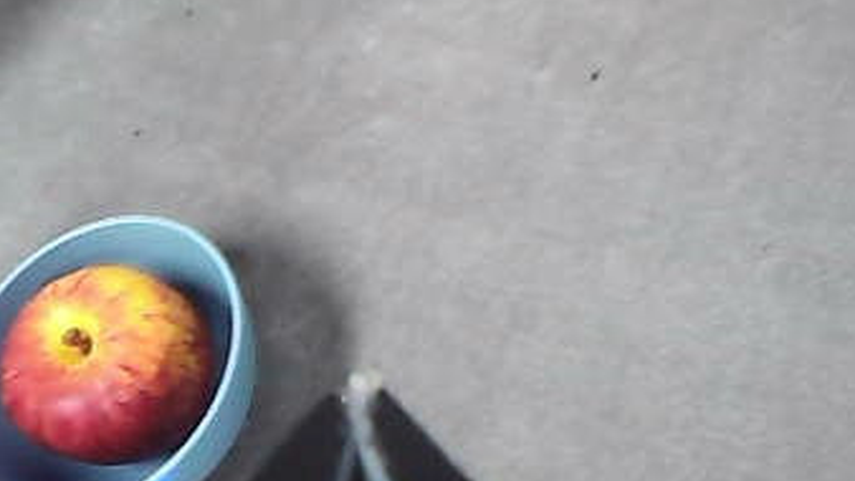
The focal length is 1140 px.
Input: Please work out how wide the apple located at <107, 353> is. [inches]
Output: 3.0
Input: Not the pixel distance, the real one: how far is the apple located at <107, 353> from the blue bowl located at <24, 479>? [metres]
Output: 0.062
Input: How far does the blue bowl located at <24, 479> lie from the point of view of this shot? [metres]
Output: 0.424
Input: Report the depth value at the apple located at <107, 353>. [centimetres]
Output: 40.8
